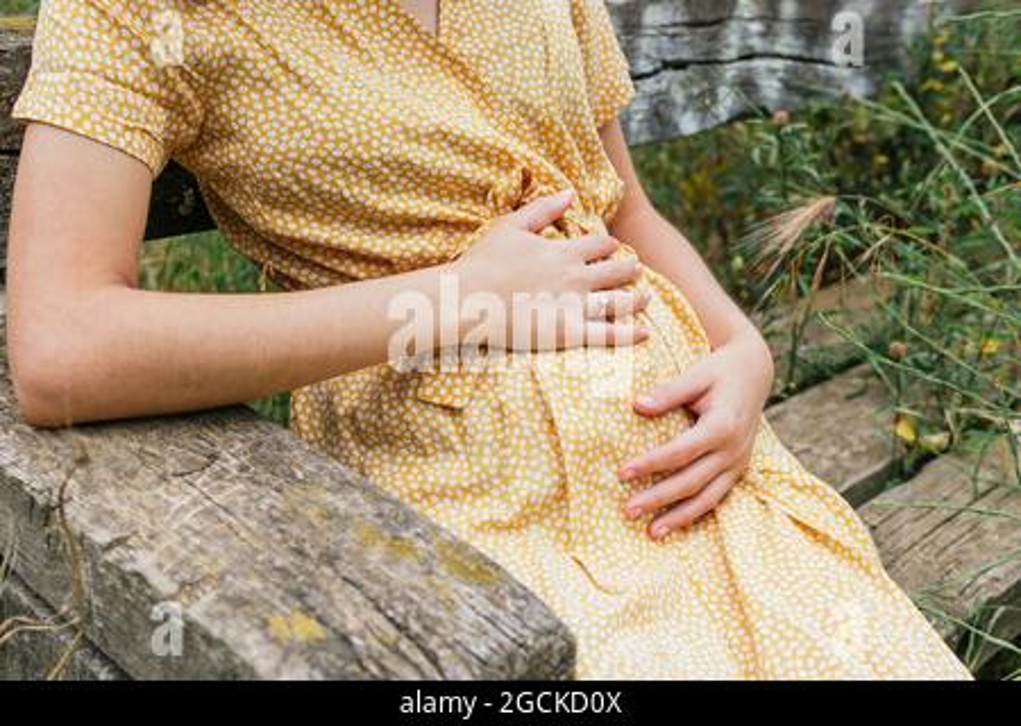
<question>How far does the surface at x=166, y=110 lie from the point of view of this shot?</question>
<answer>approx. 1.26 meters</answer>
<question>How far does the wooden plank at x=840, y=432 lie from the point of view of this shot?</question>
<answer>approx. 1.96 meters</answer>
<question>How far does the surface at x=28, y=232 lie from the point of view of this shot?</question>
<answer>approx. 1.21 meters</answer>
<question>How far does the surface at x=91, y=91 lie from the point of view of this shot?</question>
<answer>approx. 1.22 meters</answer>
<question>How far does the surface at x=391, y=32 lie from the point of view of this shot?</question>
<answer>approx. 1.35 meters</answer>
<question>what is distance between the surface at x=91, y=91 and the wooden plank at x=840, y=432</question>
<answer>approx. 1.01 meters</answer>
<question>Report the point-to-point distance between the surface at x=391, y=32 and the surface at x=166, y=110.</question>
<answer>approx. 0.19 meters</answer>
